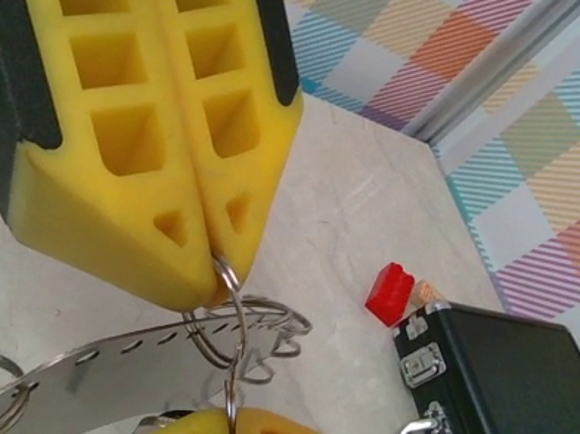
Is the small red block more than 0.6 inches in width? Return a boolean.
true

